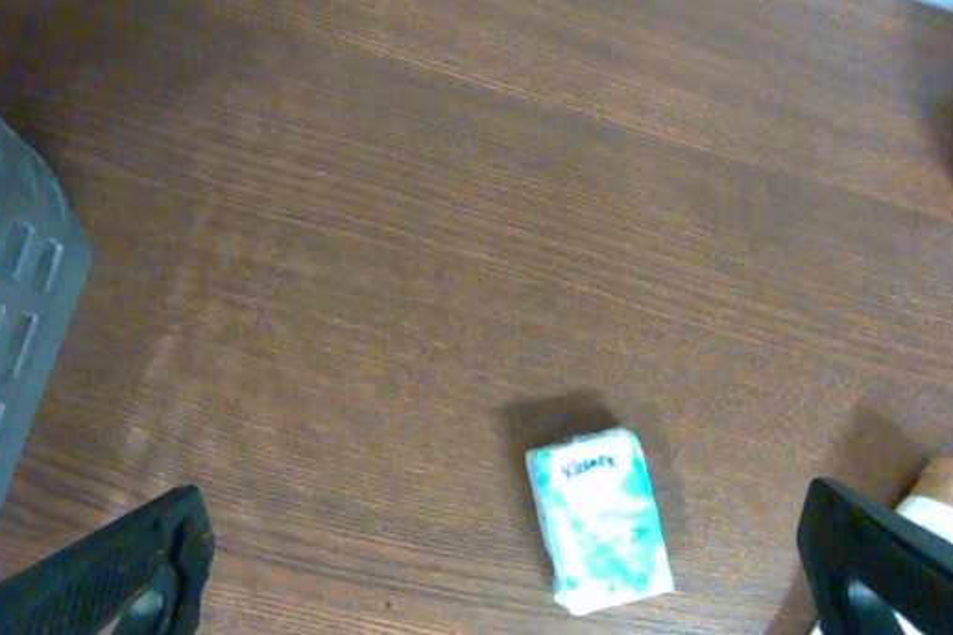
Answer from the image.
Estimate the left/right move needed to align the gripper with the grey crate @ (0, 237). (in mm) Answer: left 183 mm
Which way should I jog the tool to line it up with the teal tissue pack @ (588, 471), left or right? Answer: right
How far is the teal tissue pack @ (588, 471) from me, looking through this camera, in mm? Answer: 280 mm
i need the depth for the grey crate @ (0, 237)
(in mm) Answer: 213 mm
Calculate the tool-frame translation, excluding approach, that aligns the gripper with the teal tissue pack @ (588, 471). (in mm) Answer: right 36 mm; down 121 mm
